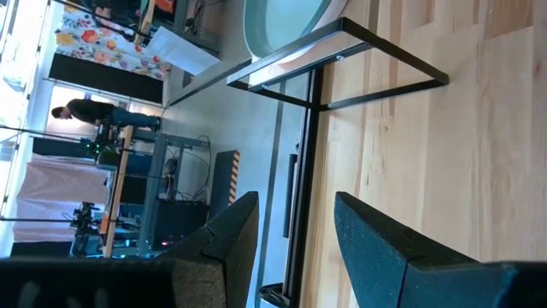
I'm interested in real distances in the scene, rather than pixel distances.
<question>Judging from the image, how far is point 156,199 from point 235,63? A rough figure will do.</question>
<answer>about 164 cm</answer>
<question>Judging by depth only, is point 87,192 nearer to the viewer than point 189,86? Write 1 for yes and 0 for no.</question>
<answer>1</answer>
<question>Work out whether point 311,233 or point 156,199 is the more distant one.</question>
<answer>point 156,199</answer>
